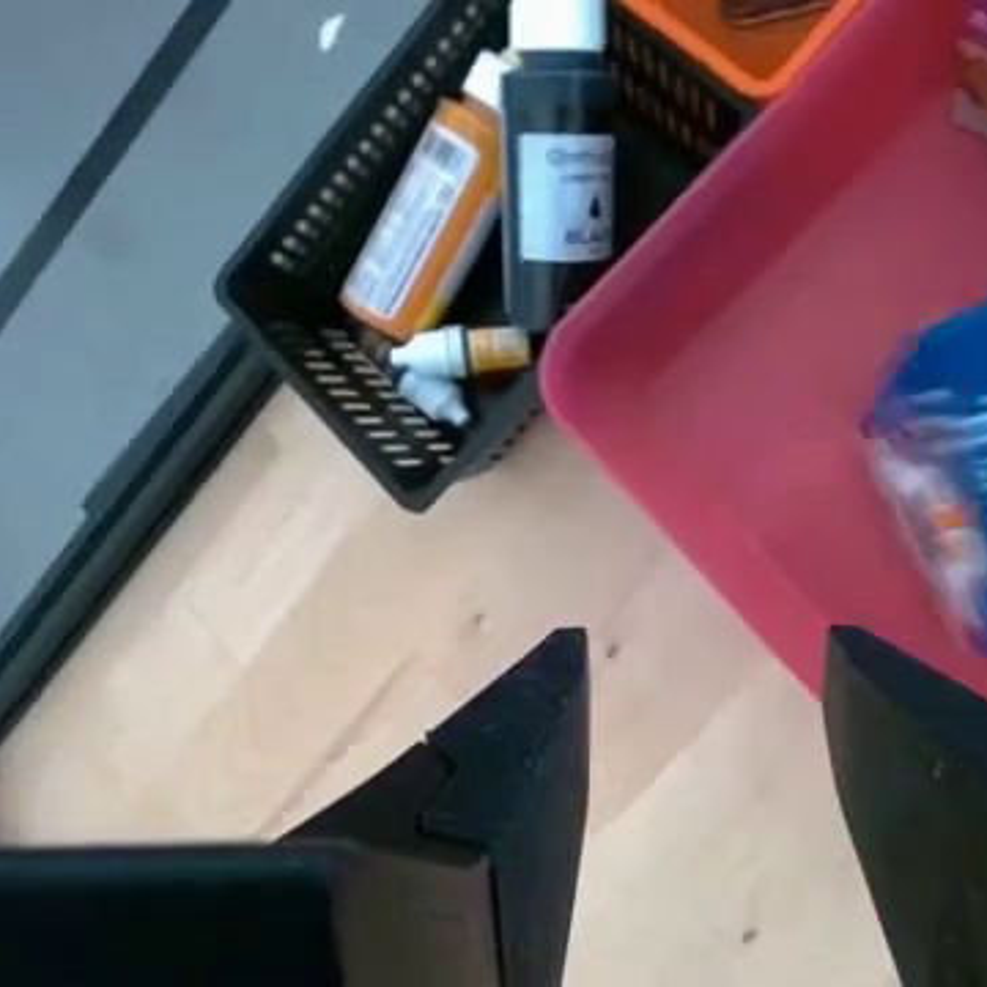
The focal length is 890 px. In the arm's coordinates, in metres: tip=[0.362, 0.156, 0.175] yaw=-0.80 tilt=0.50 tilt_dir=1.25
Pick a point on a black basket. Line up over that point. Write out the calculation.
Black basket: at (278, 283)
Where the gripper would land: (782, 619)
Gap right in the image ~ -0.169 m
Gap up in the image ~ 0.113 m
Image right, in the arm's axes = (cos(yaw), sin(yaw)) = (cos(-0.80), sin(-0.80)) = (0.697, -0.717)
Image up, in the arm's axes = (-sin(yaw), cos(yaw)) = (0.717, 0.697)
Move = gap right * image right + gap up * image up = -0.169 * (0.697, -0.717) + 0.113 * (0.717, 0.697) = (-0.037, 0.200) m
Goal = tip + move = (0.362, 0.156) + (-0.037, 0.200) = (0.325, 0.356) m
Length of the move = sqrt((-0.037)**2 + 0.200**2) = 0.203 m
Lined up already (within 0.02 m)? 0.203 >= 0.02, so no
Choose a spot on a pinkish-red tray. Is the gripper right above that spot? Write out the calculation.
Pinkish-red tray: at (859, 220)
Where the gripper would land: (782, 619)
Gap right in the image ~ 0.024 m
Gap up in the image ~ 0.126 m
Image right, in the arm's axes = (cos(yaw), sin(yaw)) = (cos(-0.80), sin(-0.80)) = (0.697, -0.717)
Image up, in the arm's axes = (-sin(yaw), cos(yaw)) = (0.717, 0.697)
Move = gap right * image right + gap up * image up = 0.024 * (0.697, -0.717) + 0.126 * (0.717, 0.697) = (0.107, 0.071) m
Goal = tip + move = (0.362, 0.156) + (0.107, 0.071) = (0.469, 0.227) m
Length of the move = sqrt(0.107**2 + 0.071**2) = 0.128 m
Lined up (within 0.02 m)? 0.128 >= 0.02, so no
